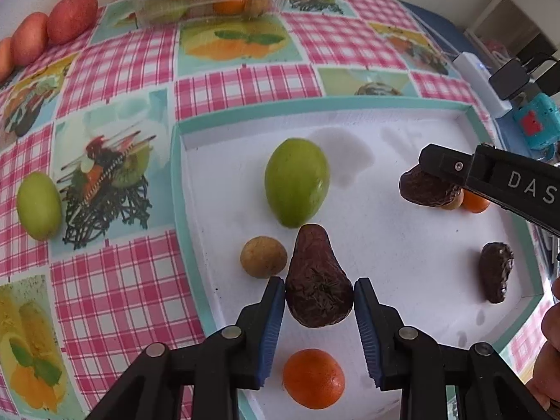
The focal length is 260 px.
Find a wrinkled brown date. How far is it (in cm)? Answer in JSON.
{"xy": [318, 290], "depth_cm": 11.2}
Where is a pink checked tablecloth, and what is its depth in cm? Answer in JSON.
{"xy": [115, 290], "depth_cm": 11.8}
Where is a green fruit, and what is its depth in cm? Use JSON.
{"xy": [296, 181], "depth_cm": 13.8}
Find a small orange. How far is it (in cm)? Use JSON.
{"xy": [314, 379], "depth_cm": 10.9}
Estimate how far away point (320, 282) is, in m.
0.114
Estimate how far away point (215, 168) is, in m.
0.157
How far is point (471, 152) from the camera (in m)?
0.242
